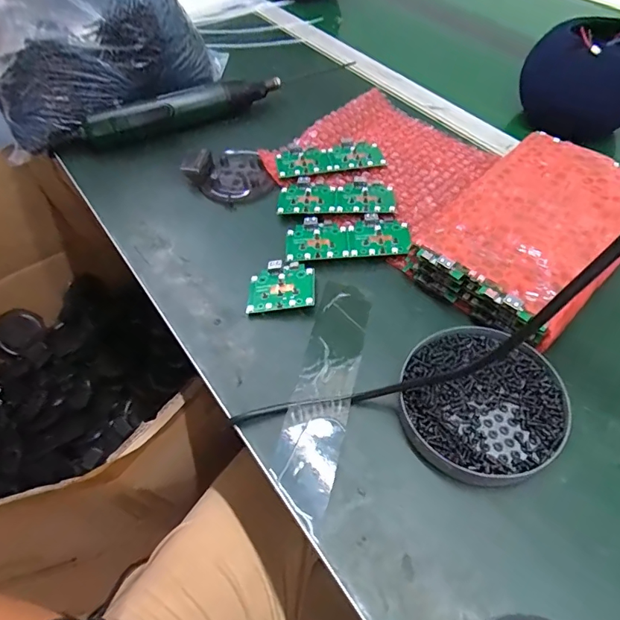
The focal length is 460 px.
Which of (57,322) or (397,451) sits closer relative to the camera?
(397,451)

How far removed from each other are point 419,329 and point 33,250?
78.8 cm

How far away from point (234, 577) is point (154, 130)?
0.489 meters

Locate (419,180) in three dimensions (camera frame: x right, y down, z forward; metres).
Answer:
(0.117, -0.137, 0.489)

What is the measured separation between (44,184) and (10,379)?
384 mm

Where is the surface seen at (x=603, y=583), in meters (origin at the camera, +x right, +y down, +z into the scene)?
(0.172, 0.160, 0.270)

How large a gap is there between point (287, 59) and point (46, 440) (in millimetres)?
835

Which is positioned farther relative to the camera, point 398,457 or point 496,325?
point 496,325

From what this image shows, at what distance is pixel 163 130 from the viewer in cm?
54.3

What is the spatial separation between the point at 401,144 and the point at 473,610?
0.445 metres

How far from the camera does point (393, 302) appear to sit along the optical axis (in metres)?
0.404

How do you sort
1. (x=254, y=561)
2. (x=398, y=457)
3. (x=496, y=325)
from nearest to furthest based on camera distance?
1. (x=398, y=457)
2. (x=496, y=325)
3. (x=254, y=561)

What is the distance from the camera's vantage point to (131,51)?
1.677ft

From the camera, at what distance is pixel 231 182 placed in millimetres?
493

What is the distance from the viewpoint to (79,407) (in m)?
0.954

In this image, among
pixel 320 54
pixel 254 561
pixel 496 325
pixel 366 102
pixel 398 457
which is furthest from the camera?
pixel 320 54

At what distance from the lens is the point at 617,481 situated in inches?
12.02

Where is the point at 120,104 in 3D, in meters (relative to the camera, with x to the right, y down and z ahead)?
(-0.222, -0.240, 0.539)

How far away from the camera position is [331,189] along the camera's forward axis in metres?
0.480

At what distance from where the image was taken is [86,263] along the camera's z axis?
945 mm

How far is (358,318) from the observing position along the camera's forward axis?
0.394 m

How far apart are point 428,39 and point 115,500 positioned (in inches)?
36.15

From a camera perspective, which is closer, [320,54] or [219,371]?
[219,371]
